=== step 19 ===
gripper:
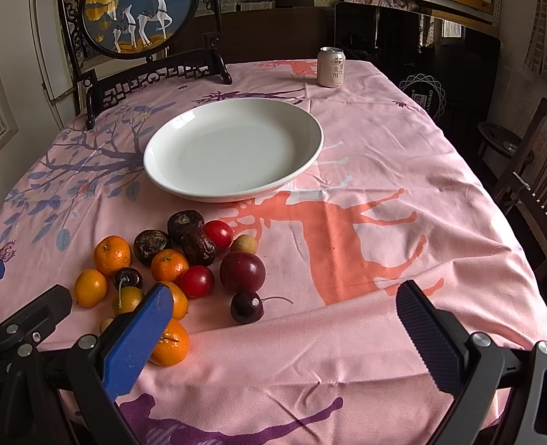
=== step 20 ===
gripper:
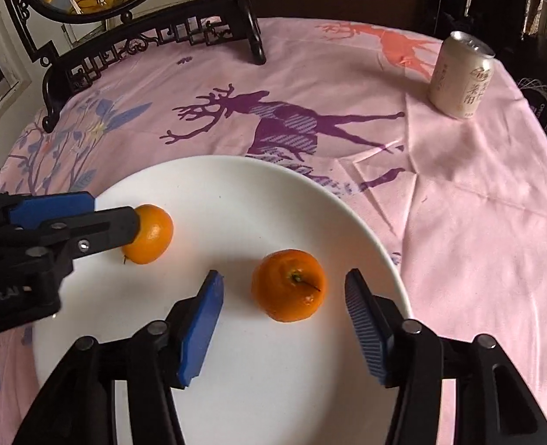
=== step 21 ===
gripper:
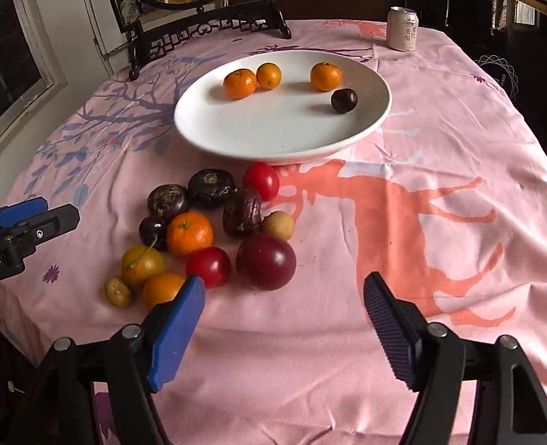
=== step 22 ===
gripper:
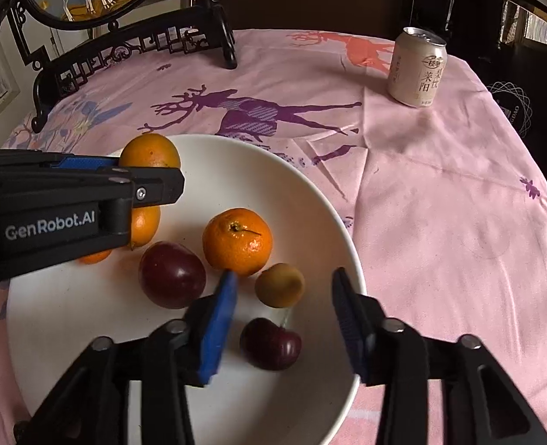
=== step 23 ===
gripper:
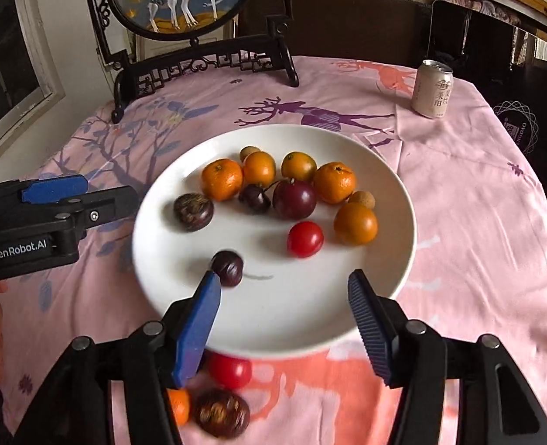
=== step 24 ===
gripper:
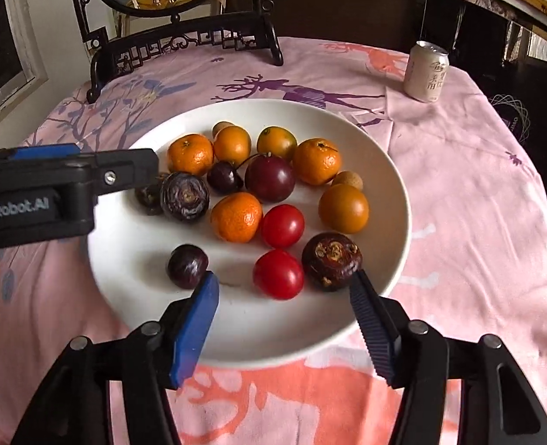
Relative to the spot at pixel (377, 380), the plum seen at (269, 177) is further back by 0.059 metres.
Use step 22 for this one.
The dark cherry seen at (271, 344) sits 0.119 metres from the camera.
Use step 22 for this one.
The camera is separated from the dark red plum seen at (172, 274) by 0.134 metres.
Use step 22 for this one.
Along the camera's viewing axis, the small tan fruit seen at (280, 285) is 0.141 metres out.
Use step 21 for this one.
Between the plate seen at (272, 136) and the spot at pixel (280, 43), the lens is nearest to the plate seen at (272, 136).
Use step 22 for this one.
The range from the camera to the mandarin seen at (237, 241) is 0.142 metres.
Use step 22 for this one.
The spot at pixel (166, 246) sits 0.141 metres from the camera.
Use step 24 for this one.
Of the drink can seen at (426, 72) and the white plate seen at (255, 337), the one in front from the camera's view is the white plate.
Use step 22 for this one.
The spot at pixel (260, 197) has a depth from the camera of 0.185 metres.
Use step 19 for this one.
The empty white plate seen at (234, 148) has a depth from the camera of 0.386 metres.
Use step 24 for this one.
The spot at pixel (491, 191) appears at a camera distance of 0.223 metres.
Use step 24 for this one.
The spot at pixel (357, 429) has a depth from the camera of 0.123 metres.
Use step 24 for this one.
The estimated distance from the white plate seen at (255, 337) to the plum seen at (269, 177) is 0.115 metres.
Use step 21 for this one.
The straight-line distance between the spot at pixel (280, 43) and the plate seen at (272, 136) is 0.340 metres.
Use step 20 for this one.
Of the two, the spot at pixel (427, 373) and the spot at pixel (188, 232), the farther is the spot at pixel (188, 232).
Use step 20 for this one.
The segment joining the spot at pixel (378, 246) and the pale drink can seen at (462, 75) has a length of 0.212 metres.
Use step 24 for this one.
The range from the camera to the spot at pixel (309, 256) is 0.171 metres.
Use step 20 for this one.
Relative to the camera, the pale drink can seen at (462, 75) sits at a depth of 0.190 metres.
